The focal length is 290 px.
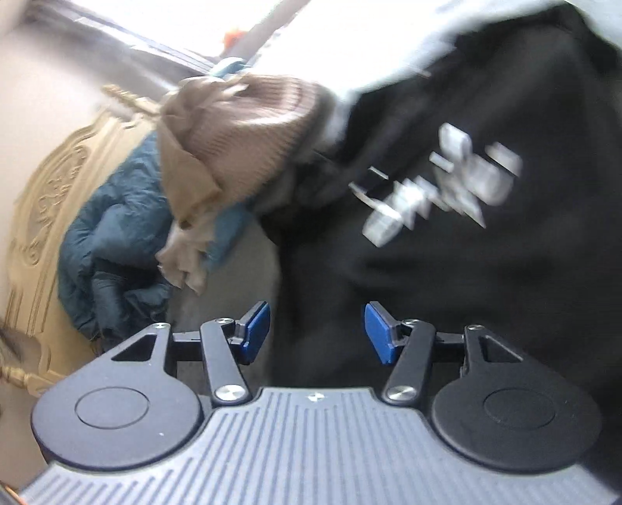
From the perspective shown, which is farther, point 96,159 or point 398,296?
point 96,159

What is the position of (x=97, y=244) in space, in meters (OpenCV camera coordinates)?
(-0.711, -0.037, 0.742)

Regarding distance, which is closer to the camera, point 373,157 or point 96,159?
point 373,157

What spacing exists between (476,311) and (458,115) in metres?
0.189

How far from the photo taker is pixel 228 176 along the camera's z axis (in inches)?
19.02

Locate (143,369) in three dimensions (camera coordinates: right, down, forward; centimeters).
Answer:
(-4.4, 2.9, 6.0)

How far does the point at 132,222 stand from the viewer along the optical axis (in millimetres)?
756

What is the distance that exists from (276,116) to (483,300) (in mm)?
458

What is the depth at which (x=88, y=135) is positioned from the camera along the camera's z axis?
3.400ft

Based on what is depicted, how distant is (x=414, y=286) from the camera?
0.226 metres

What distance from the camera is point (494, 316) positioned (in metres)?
0.172

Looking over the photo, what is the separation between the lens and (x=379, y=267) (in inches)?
10.12

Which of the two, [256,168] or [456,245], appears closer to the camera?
[456,245]

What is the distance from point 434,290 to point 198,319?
17.25 inches

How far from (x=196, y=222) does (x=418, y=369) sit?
1.812ft

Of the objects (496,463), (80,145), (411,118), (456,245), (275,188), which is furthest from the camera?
(80,145)

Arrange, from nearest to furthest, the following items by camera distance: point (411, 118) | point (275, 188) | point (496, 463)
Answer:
point (496, 463), point (411, 118), point (275, 188)

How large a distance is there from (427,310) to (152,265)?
0.801 meters

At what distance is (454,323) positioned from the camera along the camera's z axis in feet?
0.625

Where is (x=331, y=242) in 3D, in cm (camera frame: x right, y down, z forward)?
(1.6, -1.5, 31.9)

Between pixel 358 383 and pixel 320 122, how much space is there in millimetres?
430

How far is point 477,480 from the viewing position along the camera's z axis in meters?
0.032

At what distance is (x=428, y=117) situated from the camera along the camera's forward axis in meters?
0.269
